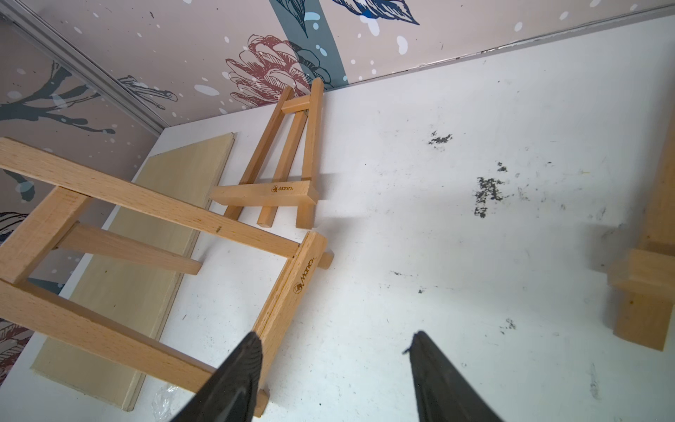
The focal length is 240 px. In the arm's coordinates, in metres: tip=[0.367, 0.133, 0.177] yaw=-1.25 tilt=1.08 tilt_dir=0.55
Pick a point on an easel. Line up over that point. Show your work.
Easel: pixel (141, 350)
Going straight down, the gripper lands at: (405, 360)
Error right in the image ≈ -0.181 m
Error up in the image ≈ 0.003 m
Image right, in the arm's axes = (cos(yaw), sin(yaw)) = (cos(-1.25), sin(-1.25)) = (0.315, -0.949)
Image up, in the arm's axes = (-sin(yaw), cos(yaw)) = (0.949, 0.315)
Move = error right * image right + error up * image up = -0.181 * (0.315, -0.949) + 0.003 * (0.949, 0.315) = (-0.054, 0.173) m
Goal = tip + move = (0.367, 0.133) + (-0.054, 0.173) = (0.313, 0.306) m
Distance to move = sqrt((-0.054)^2 + 0.173^2) = 0.181 m
Lined up before the move (within 0.02 m)? 0.181 >= 0.02, so no
